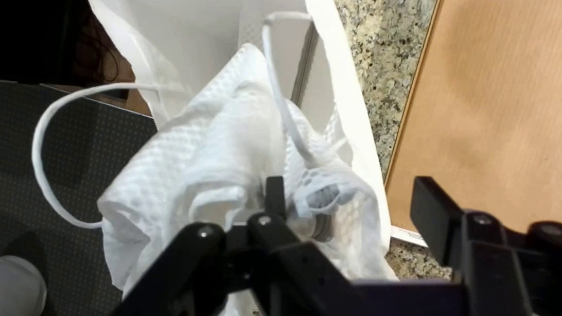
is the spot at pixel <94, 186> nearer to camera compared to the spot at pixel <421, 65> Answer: No.
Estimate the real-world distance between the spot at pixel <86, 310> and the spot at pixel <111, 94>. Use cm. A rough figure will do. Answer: 96 cm.
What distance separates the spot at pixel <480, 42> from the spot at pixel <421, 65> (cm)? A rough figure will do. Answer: 8 cm.
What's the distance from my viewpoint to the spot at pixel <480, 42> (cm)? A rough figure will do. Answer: 51 cm.
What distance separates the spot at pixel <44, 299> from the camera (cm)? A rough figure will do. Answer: 167 cm.
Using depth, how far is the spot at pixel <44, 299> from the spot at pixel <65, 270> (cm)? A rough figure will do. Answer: 17 cm.
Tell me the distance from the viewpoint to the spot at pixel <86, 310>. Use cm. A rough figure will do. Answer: 166 cm.
